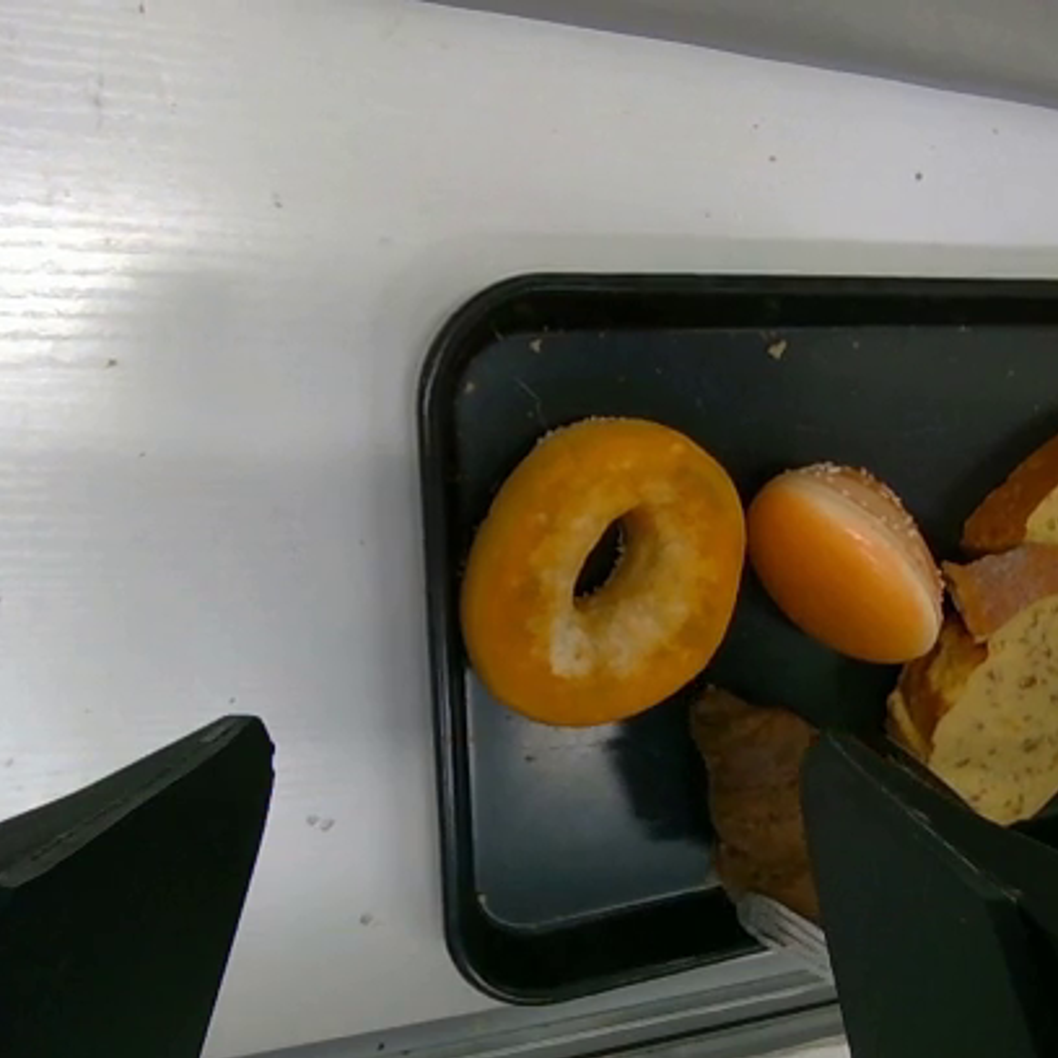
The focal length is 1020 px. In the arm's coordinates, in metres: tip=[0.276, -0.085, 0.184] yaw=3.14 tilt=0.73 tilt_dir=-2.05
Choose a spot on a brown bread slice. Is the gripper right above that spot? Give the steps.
Brown bread slice: at (1028, 675)
Going straight down, the gripper lands at: (334, 553)
Offset right in the image ~ 0.240 m
Offset up in the image ~ -0.053 m
Image right, in the arm's axes = (cos(yaw), sin(yaw)) = (cos(3.14), sin(3.14)) = (-1.000, 0.002)
Image up, in the arm's axes = (-sin(yaw), cos(yaw)) = (-0.002, -1.000)
Move = offset right * image right + offset up * image up = 0.240 * (-1.000, 0.002) + (-0.053) * (-0.002, -1.000) = (-0.240, 0.053) m
New position = tip + move = (0.276, -0.085) + (-0.240, 0.053) = (0.036, -0.032) m
Length of the move = sqrt((-0.240)**2 + 0.053**2) = 0.246 m
Lined up (within 0.02 m)? 0.246 >= 0.02, so no
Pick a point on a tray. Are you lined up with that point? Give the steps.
Tray: at (924, 382)
Going straight down, the gripper lands at: (334, 553)
Offset right in the image ~ 0.211 m
Offset up in the image ~ 0.051 m
Image right, in the arm's axes = (cos(yaw), sin(yaw)) = (cos(3.14), sin(3.14)) = (-1.000, 0.002)
Image up, in the arm's axes = (-sin(yaw), cos(yaw)) = (-0.002, -1.000)
Move = offset right * image right + offset up * image up = 0.211 * (-1.000, 0.002) + 0.051 * (-0.002, -1.000) = (-0.211, -0.051) m
New position = tip + move = (0.276, -0.085) + (-0.211, -0.051) = (0.065, -0.136) m
Length of the move = sqrt((-0.211)**2 + (-0.051)**2) = 0.217 m
Lined up (within 0.02 m)? 0.217 >= 0.02, so no
